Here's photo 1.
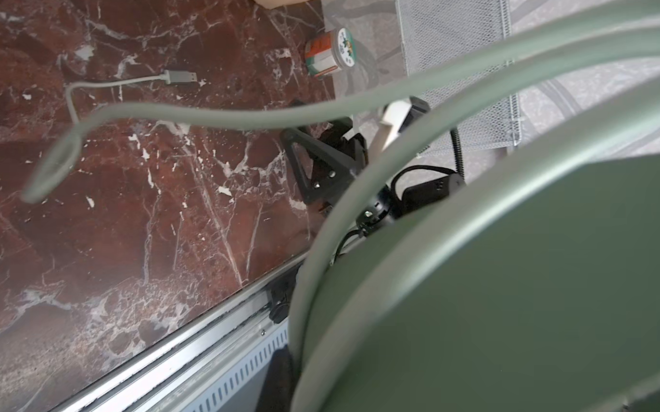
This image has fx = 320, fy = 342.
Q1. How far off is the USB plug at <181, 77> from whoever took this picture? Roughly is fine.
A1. 44 centimeters

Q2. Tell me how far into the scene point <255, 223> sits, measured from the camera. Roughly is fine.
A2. 55 centimeters

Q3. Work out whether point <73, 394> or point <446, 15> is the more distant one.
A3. Point <446, 15>

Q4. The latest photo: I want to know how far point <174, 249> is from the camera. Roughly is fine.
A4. 42 centimeters

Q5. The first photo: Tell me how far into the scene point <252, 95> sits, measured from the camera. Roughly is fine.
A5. 56 centimeters

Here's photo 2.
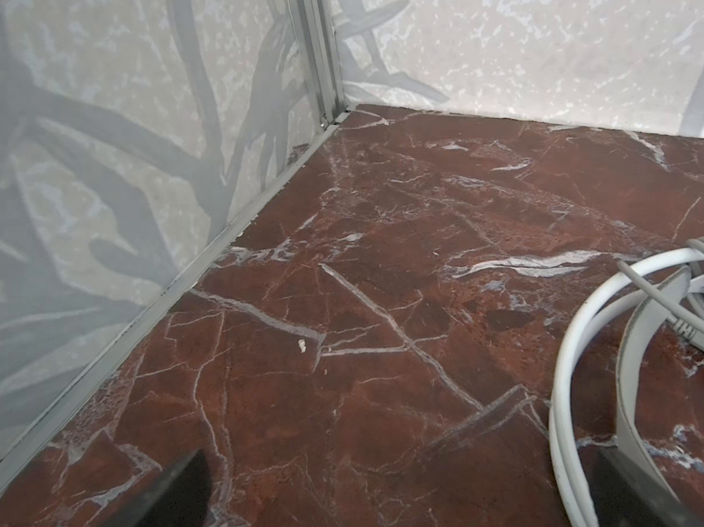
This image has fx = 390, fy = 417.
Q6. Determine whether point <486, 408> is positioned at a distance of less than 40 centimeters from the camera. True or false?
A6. True

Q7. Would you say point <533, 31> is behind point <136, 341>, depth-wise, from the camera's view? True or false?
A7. True

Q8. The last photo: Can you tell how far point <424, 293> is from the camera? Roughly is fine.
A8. 25 centimeters

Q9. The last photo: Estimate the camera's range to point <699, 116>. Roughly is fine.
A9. 33 centimeters

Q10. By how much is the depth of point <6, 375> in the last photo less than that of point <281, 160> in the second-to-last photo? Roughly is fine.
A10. 34 centimeters

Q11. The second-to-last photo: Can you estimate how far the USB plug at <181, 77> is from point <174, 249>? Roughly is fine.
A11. 23 centimeters

